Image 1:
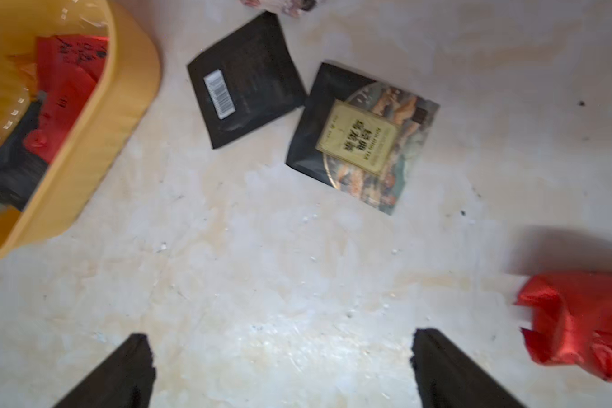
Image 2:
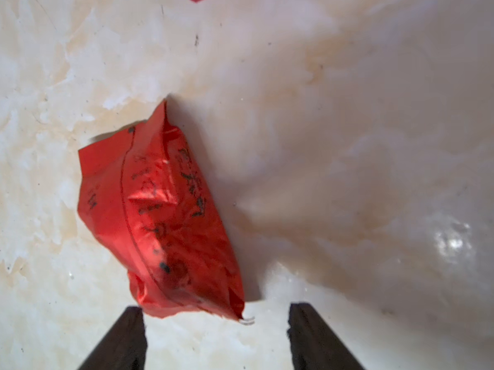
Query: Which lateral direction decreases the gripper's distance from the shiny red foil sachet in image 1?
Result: right
